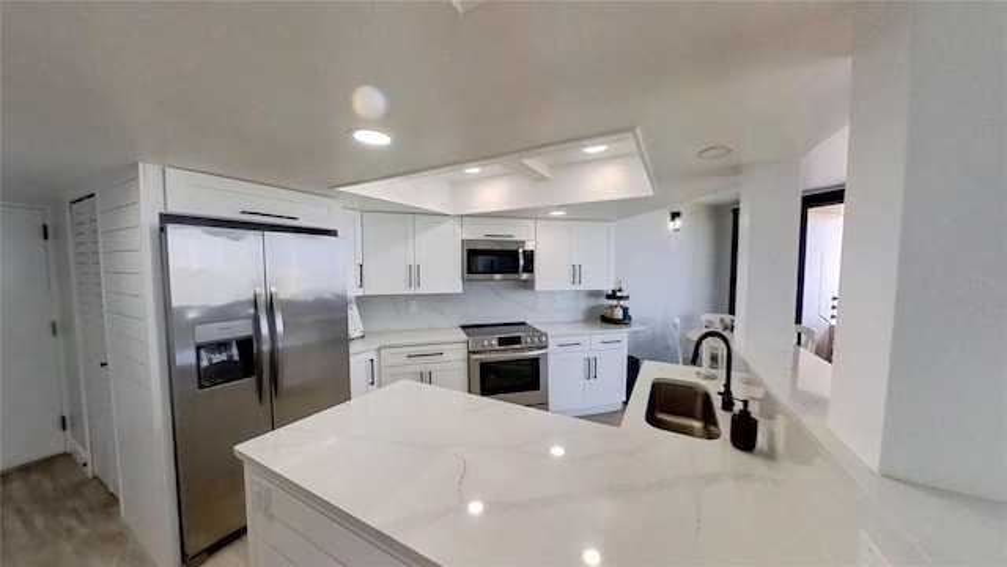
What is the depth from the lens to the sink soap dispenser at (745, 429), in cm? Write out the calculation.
Edge pixels: (745, 399), (742, 451)
Actual size across the view ≈ 17.6 cm
Size in the image = √((745 - 742)² + (451 - 399)²) = 52 px
Focal length ≈ 340 px
Depth = focal length × actual size / size in the image = 340 × 17.6 / 52 = 115.1 cm
